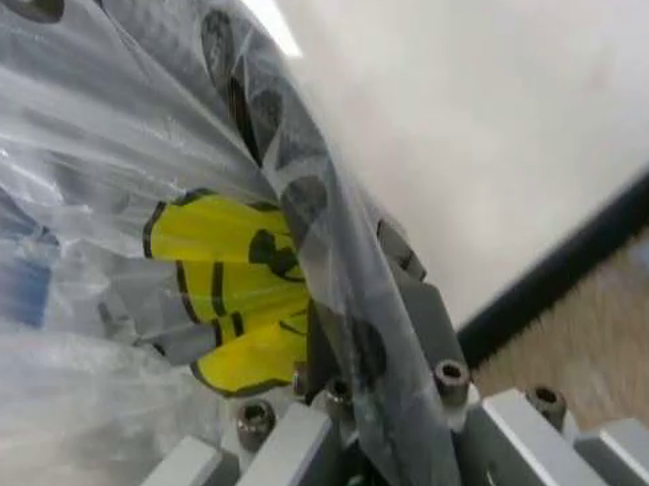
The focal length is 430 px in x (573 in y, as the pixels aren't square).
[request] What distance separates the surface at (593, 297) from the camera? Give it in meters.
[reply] 0.448
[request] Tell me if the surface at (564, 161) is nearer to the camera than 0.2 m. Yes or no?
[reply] No.
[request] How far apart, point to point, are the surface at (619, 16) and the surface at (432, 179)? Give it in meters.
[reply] 0.183
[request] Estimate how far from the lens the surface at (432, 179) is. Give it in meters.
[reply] 0.400
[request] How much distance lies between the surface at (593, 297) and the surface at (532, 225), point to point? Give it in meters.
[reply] 0.090
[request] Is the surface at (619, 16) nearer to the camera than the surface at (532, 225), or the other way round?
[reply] surface at (619, 16)
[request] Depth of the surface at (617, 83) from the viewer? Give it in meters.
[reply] 0.396
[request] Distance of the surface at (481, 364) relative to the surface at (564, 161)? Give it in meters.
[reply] 0.181
